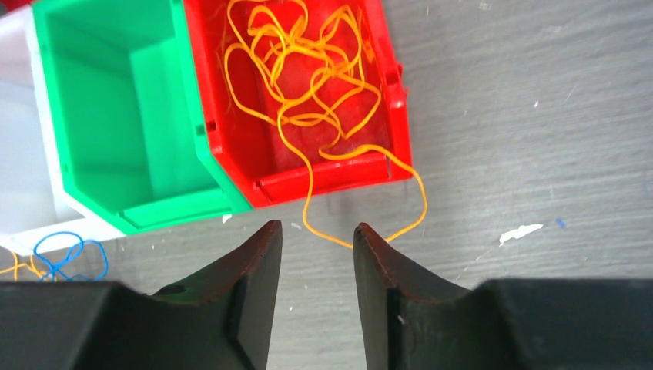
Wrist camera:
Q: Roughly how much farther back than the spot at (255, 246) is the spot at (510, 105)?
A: 12.8 centimeters
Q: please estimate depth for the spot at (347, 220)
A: 26.9 centimeters
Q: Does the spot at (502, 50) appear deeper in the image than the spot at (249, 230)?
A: nope
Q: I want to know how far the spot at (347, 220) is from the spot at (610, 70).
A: 21.1 centimeters
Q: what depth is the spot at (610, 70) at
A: 22.5 centimeters
